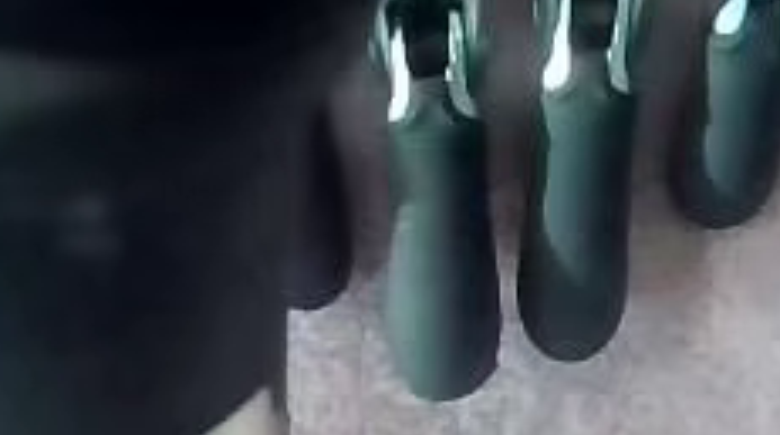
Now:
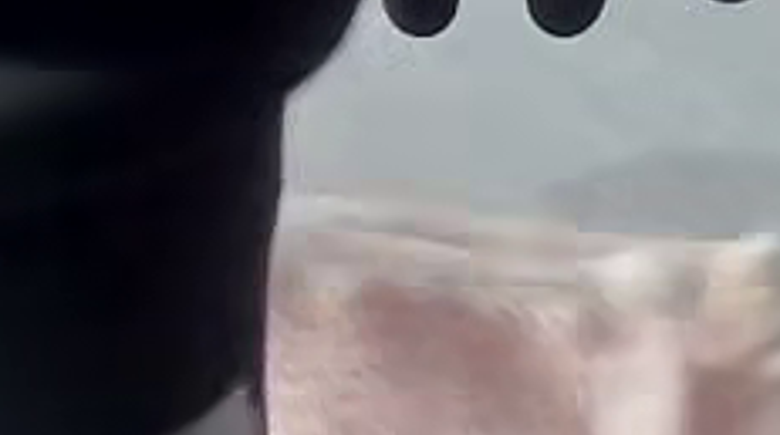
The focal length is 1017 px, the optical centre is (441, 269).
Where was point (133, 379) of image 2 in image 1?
on the gripper
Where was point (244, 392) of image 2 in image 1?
on the gripper
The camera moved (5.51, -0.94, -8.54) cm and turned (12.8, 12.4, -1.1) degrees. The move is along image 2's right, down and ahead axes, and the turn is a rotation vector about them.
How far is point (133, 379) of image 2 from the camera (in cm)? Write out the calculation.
Same point in image 1: it moves with the camera, so can't triangulate
Depth by eye ~ 5.7 cm
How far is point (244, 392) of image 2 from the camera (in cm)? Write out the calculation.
Same point in image 1: it moves with the camera, so can't triangulate
Depth by eye ~ 6.6 cm
